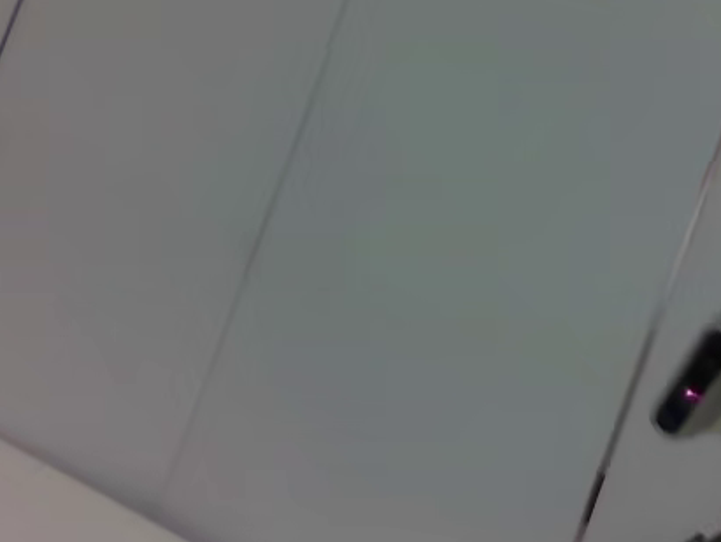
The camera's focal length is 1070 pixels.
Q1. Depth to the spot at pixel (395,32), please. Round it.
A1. about 0.94 m

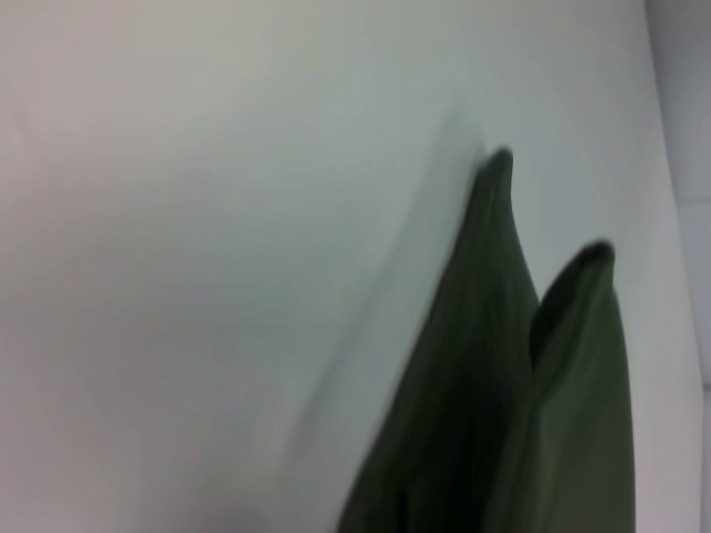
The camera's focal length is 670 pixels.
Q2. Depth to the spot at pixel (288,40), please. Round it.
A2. about 0.18 m

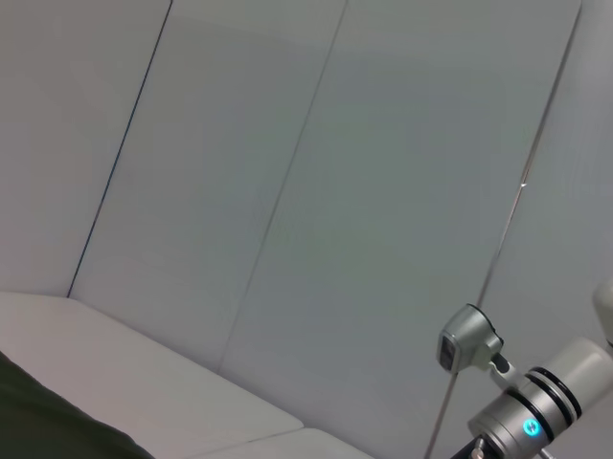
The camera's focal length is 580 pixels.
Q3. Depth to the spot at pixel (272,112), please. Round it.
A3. about 0.98 m

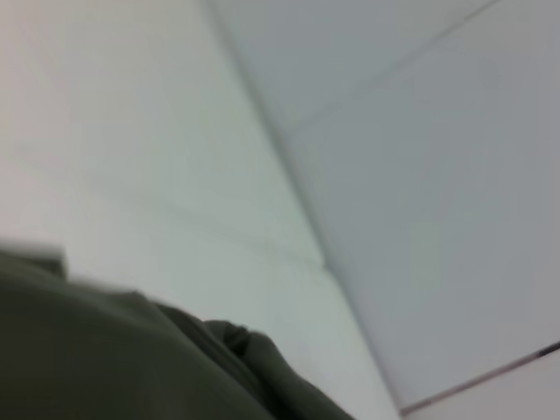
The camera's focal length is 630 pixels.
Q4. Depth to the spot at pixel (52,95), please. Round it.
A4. about 0.37 m

